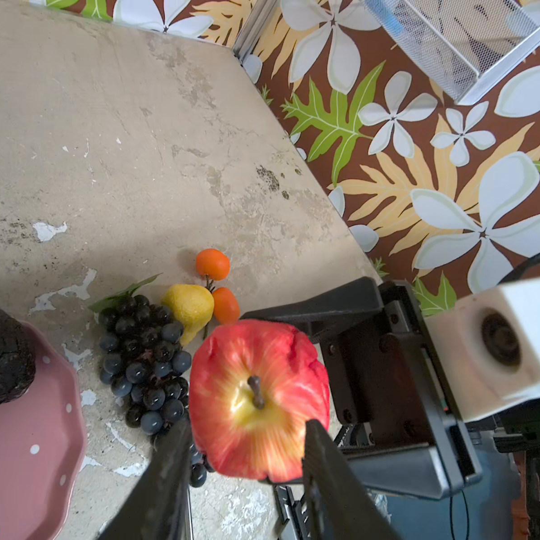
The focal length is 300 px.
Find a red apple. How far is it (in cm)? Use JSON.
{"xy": [259, 389], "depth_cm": 12.3}
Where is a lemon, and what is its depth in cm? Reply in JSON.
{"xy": [187, 299], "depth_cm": 31.1}
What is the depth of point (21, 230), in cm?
29.8
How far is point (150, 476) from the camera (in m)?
0.071
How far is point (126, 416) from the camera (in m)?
0.261
